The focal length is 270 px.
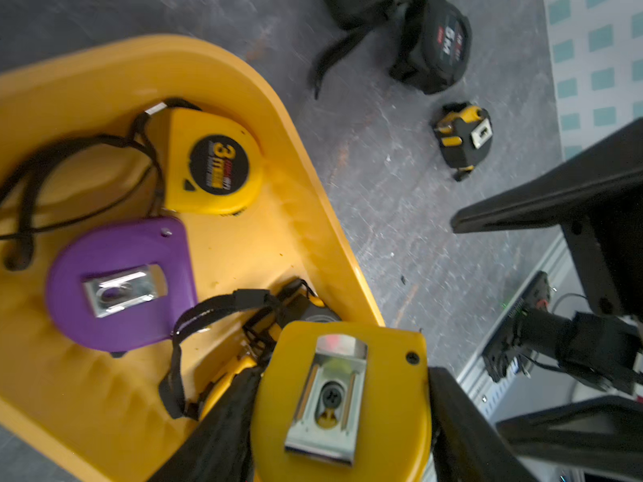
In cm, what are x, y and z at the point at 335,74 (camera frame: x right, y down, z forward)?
(1.3, -13.7, 23.3)

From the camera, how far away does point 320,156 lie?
0.771ft

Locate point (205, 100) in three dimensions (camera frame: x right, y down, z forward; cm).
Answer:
(-7.2, -8.3, 17.3)

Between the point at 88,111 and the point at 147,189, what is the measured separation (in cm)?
5.0

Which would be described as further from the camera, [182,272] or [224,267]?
[224,267]

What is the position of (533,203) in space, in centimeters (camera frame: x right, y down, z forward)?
(9.9, -1.6, 11.8)

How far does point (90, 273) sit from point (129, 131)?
82 millimetres

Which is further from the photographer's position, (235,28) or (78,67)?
(235,28)

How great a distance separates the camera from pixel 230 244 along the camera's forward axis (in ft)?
0.684

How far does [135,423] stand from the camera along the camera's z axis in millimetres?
172

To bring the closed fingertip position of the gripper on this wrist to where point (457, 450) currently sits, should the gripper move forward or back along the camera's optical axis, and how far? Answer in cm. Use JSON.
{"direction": "back", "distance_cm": 2.8}

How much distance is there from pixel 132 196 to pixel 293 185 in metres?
0.101

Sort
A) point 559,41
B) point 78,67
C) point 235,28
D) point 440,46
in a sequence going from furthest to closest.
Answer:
point 559,41 > point 440,46 > point 235,28 > point 78,67

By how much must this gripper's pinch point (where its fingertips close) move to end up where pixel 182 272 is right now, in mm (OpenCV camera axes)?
(-91, -31, 76)

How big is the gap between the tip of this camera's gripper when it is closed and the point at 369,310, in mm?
120

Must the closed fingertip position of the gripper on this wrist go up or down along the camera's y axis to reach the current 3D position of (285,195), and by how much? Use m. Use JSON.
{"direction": "up", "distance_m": 0.081}

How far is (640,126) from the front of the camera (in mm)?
106

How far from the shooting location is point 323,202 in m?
0.175

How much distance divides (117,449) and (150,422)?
0.035 metres

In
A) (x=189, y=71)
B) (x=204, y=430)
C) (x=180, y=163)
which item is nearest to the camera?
(x=204, y=430)

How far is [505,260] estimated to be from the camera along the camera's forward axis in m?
0.407

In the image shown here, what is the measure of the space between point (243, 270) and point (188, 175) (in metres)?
0.078

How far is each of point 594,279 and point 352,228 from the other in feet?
0.572

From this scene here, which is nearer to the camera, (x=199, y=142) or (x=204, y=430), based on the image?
(x=204, y=430)

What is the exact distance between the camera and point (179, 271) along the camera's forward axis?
0.170 metres

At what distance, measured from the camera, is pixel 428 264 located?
321mm

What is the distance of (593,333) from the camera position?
0.342m
